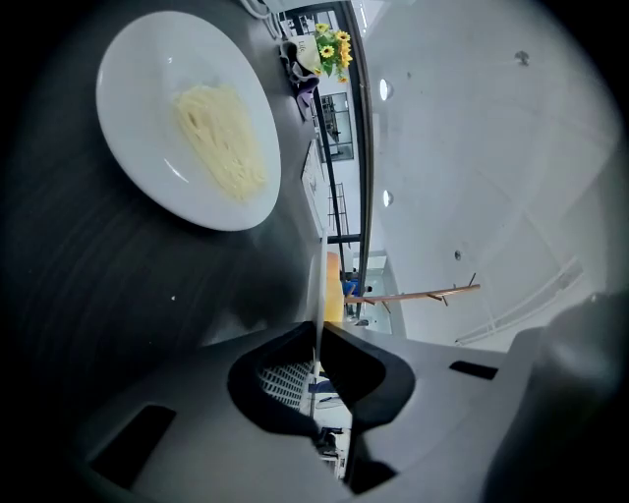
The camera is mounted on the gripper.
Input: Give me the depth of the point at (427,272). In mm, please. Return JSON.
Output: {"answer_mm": 3570}
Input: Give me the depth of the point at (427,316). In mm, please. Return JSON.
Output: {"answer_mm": 2953}
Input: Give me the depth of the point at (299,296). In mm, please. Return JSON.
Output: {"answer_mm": 231}
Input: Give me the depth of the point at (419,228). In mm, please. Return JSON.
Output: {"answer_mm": 4128}
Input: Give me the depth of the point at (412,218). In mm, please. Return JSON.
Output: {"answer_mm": 4355}
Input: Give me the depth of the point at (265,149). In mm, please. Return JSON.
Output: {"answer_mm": 117}
